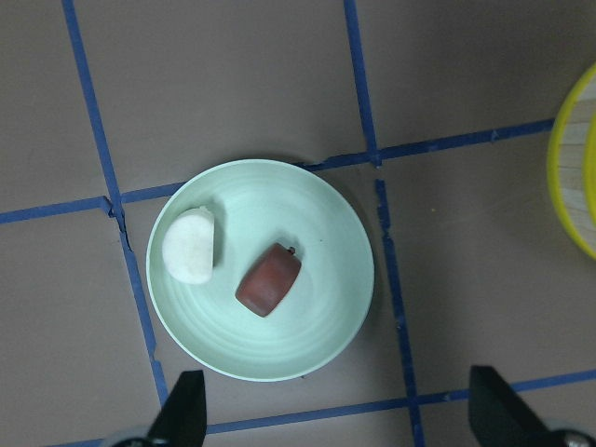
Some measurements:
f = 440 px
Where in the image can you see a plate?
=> (321, 224)
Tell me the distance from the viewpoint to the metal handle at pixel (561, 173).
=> Not visible.
